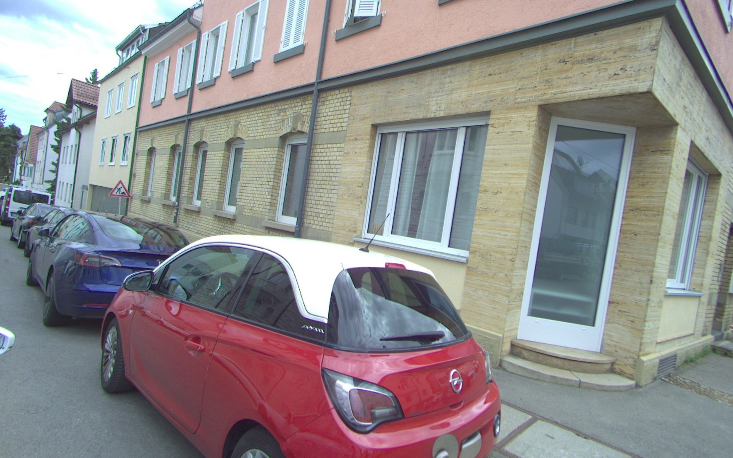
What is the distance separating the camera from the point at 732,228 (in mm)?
8132

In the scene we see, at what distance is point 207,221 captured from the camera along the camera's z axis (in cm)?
1115

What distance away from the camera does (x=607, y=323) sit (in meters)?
4.94

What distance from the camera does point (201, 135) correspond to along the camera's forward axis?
1186 centimetres

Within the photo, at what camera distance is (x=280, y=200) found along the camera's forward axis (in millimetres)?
8910

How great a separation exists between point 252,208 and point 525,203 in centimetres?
673

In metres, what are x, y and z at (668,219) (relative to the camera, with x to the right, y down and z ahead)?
(3.74, -0.24, 4.69)

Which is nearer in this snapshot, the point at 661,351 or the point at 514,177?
the point at 514,177

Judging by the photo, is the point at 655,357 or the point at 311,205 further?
the point at 311,205

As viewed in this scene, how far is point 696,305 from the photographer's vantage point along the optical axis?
6338 mm

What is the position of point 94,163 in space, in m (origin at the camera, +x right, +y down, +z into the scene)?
(-17.08, -4.56, 23.53)

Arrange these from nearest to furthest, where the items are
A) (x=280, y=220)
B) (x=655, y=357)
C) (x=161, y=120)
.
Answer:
1. (x=655, y=357)
2. (x=280, y=220)
3. (x=161, y=120)

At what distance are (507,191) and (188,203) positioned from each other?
35.8 ft

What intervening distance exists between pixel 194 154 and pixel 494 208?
10.7m

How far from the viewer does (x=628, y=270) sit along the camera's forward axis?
15.9ft

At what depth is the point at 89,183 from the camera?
79.7 feet

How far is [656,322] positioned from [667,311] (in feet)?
1.73

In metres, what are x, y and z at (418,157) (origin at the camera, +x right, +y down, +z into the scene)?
(0.86, -1.34, 6.38)

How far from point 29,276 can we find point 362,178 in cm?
624

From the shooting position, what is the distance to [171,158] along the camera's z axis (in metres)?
14.0

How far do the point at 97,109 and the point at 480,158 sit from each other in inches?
1085

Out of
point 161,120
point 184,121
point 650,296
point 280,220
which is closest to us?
point 650,296

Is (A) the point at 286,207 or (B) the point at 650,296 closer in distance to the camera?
(B) the point at 650,296
